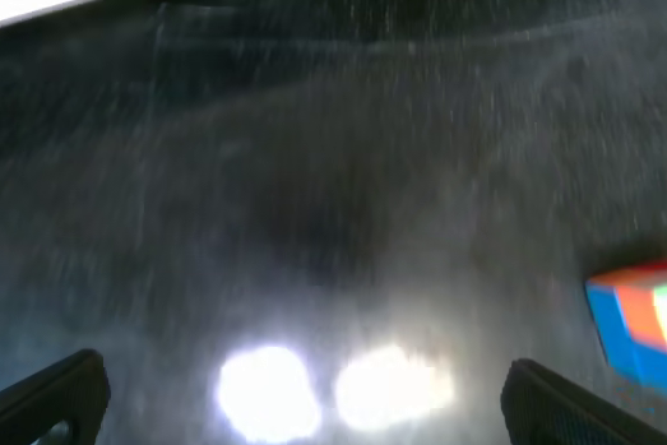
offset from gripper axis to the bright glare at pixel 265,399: 1.0 in to the left, then 5.0 in down
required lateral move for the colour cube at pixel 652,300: right
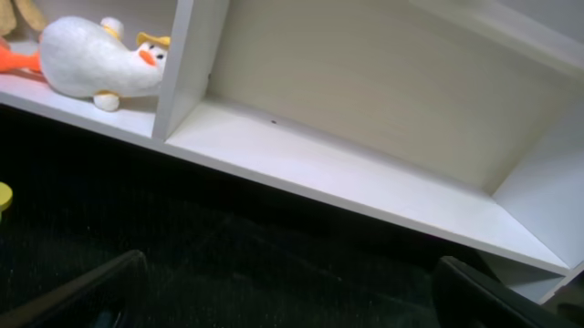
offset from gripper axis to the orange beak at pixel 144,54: 6.1 in to the left, then 1.2 in up
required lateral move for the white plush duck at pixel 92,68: left
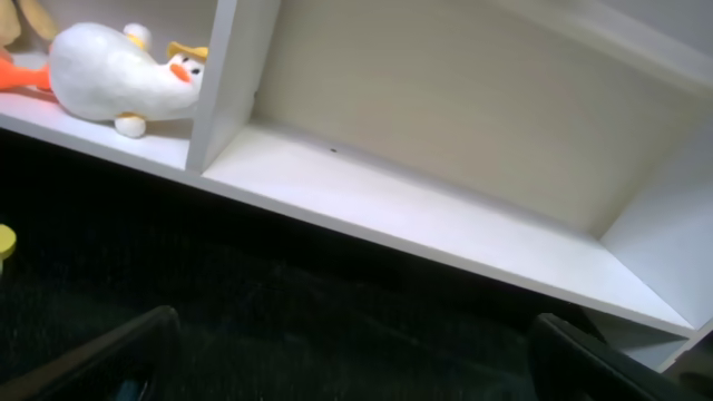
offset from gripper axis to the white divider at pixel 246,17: 3.5 in to the left, then 2.7 in up
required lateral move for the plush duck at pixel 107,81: left
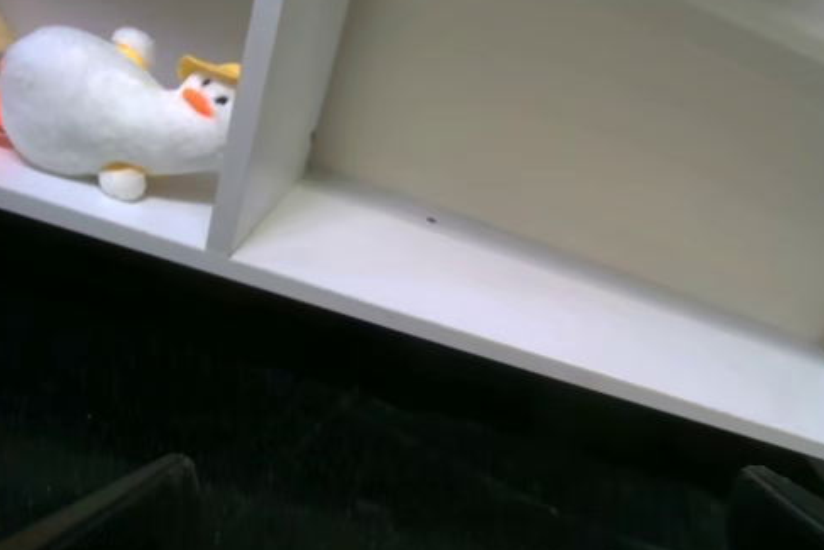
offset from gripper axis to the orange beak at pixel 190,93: 6.2 in to the left, then 1.1 in up
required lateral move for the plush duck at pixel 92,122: left
